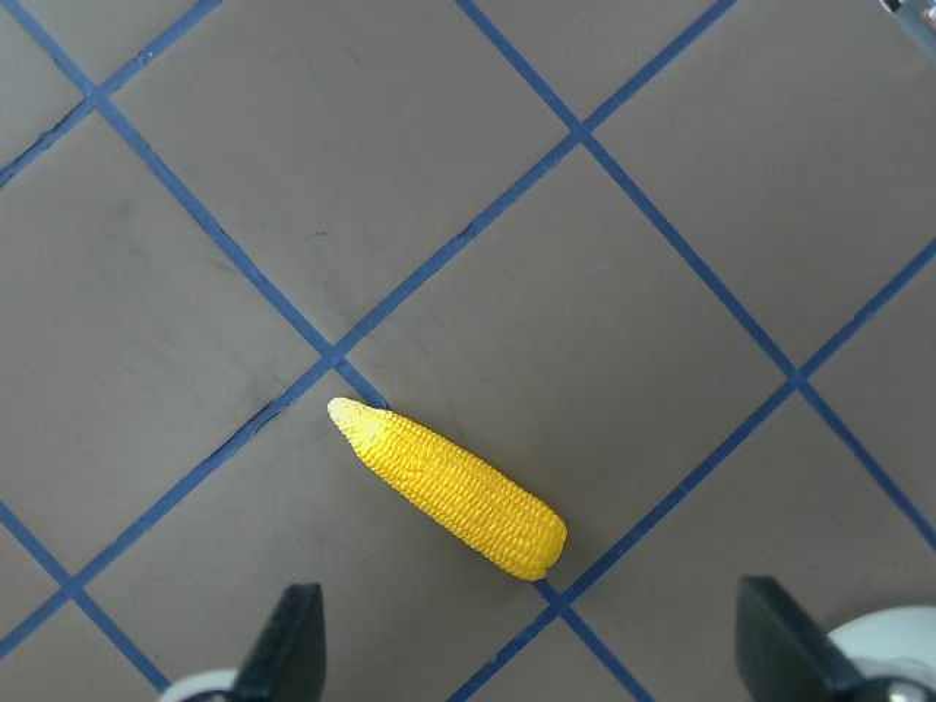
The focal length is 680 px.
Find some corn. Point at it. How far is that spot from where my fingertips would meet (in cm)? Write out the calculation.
Where the fingertips would meet: at (524, 596), depth ≈ 16.0 cm
Corn: at (446, 481), depth ≈ 43.8 cm
Ahead = object depth - fingertip depth = 43.8 - 16.0 = 27.8 cm
Right of the fingertips ≈ -3.0 cm
Down from the fingertips ≈ 2.7 cm
Total distance = √(ahead² + right² + down²) = √(27.8² + (-3.0)² + 2.7²) = 28.1 cm
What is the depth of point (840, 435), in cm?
50.0
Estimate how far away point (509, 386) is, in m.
0.486
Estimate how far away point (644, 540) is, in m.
0.491
